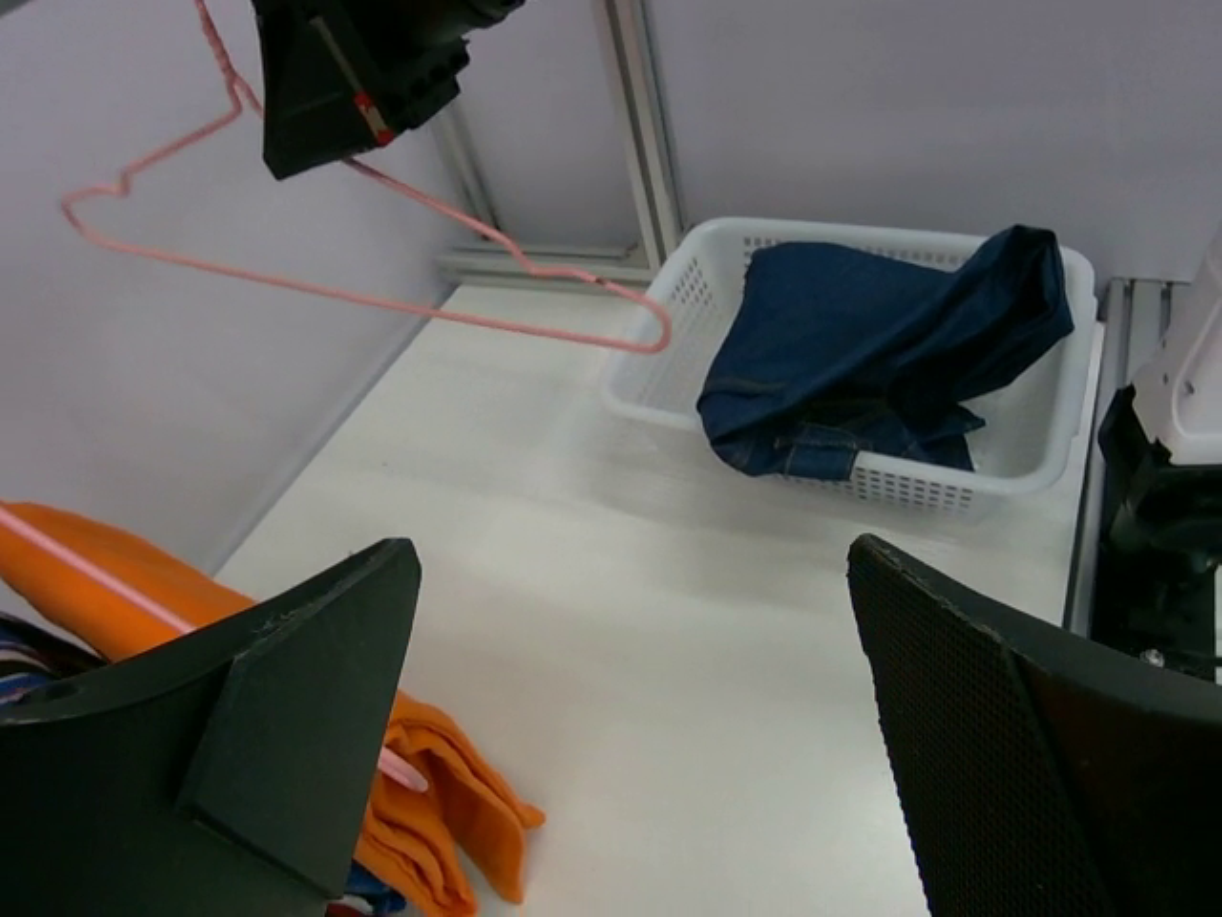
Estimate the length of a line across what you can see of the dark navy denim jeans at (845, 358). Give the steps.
Actual size ≈ 25.1 cm
Edge pixels: (712, 368), (1054, 343)
Size in the image = sqrt((1054 - 712)^2 + (368 - 343)^2) = 343 px
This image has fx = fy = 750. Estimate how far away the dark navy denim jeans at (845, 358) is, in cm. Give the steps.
Depth = focal length * actual size / size in the image = 750 * 25.1 / 343 = 54.9 cm
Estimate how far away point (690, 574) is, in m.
0.606
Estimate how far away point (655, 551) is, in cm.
62.7
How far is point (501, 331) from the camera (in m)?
0.863
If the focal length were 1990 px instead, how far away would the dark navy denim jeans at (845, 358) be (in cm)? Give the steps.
Depth = focal length * actual size / size in the image = 1990 * 25.1 / 343 = 145.6 cm
